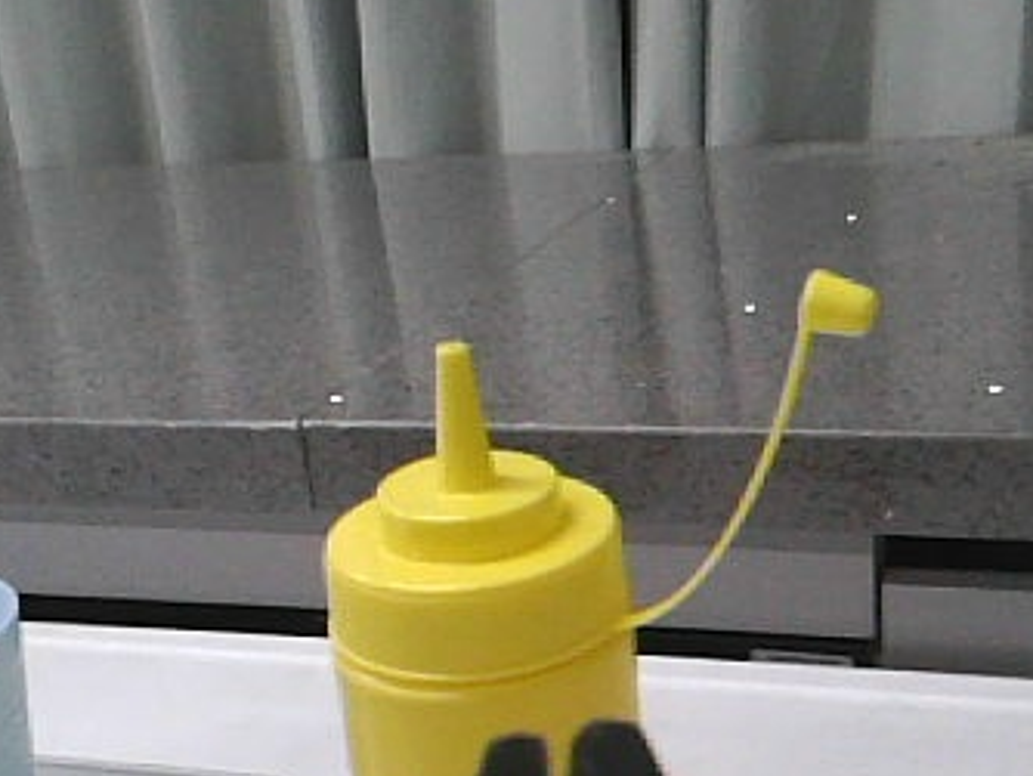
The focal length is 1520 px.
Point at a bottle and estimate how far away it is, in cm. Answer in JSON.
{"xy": [487, 619], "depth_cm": 28.9}
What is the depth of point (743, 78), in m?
1.146
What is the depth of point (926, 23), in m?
1.138
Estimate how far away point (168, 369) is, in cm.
70.1
